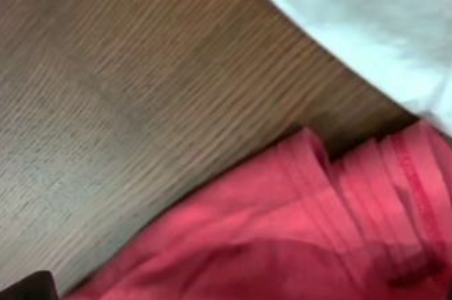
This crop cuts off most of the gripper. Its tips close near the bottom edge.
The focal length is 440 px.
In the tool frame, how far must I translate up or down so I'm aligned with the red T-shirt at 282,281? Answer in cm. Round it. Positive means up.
-8

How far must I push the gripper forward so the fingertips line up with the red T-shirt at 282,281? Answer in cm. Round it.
9

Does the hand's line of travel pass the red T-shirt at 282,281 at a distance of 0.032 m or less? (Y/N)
N

